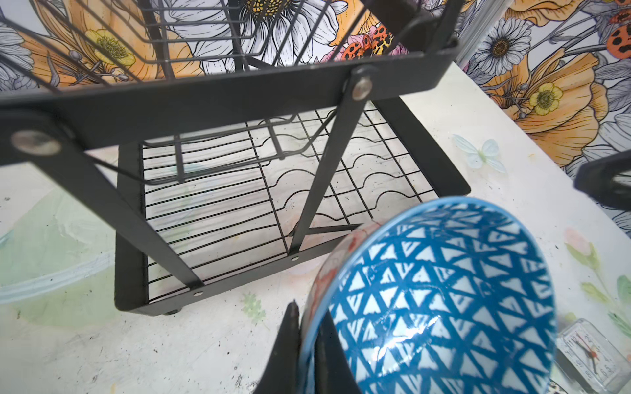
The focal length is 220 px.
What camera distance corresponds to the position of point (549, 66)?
0.498m

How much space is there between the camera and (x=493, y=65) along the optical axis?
597 mm

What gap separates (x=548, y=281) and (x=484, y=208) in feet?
0.150

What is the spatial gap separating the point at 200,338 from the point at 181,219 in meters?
0.132

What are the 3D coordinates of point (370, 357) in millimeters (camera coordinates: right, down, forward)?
(34, 85, 120)

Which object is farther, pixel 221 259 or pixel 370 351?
pixel 221 259

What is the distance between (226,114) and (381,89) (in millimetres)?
59

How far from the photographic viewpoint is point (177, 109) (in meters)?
0.065

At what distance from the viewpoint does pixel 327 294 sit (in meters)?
0.069

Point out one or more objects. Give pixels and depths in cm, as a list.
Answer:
- dish rack (204,98): 6.5 cm

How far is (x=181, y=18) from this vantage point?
378 millimetres

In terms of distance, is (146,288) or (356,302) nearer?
(356,302)

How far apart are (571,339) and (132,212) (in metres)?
0.462

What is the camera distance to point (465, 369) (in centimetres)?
11.5

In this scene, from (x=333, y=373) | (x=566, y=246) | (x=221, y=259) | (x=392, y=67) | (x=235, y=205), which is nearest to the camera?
(x=333, y=373)

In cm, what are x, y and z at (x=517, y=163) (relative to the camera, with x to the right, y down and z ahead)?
(42.5, -5.0, 44.8)

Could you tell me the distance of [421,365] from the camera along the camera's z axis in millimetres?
121

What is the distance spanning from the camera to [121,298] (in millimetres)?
189
